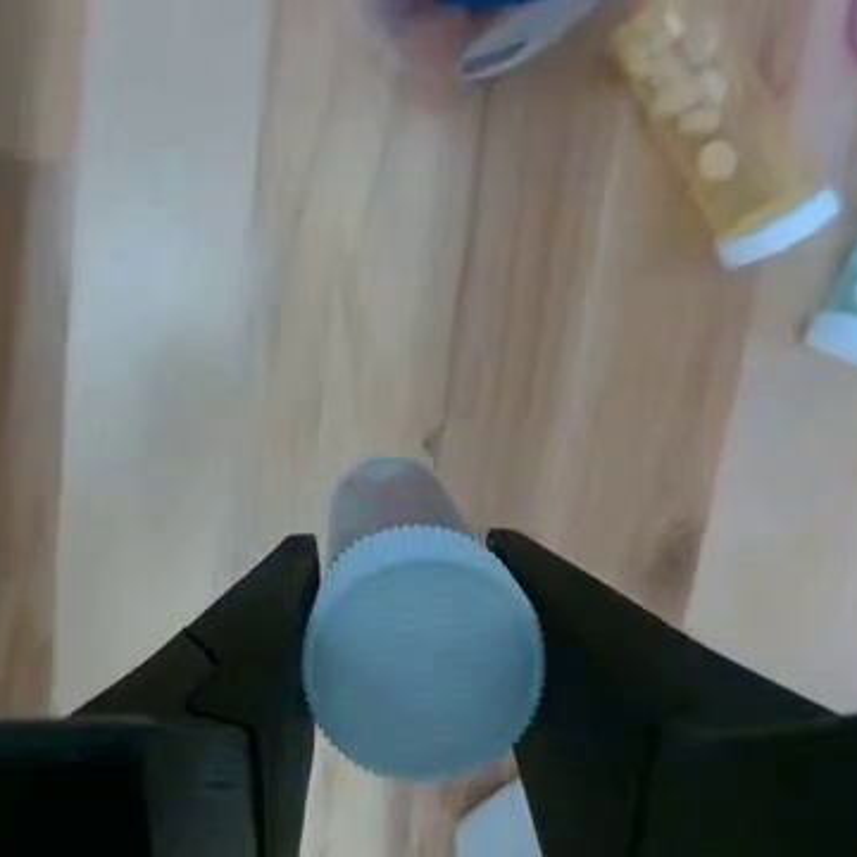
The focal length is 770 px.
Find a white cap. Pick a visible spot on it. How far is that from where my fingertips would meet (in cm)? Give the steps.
Where the fingertips would meet: at (398, 571), depth ≈ 11.0 cm
White cap: at (420, 655), depth ≈ 7.6 cm
Forward = object depth − fingertip depth = 7.6 − 11.0 = -3.4 cm
Right of the fingertips ≈ -0.1 cm
Down from the fingertips ≈ 0.3 cm
Distance = √(forward² + right² + down²) = √((-3.4)² + (-0.1)² + 0.3²) = 3.4 cm
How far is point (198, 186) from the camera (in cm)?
19.3
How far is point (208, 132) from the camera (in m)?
0.191
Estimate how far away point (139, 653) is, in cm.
21.6
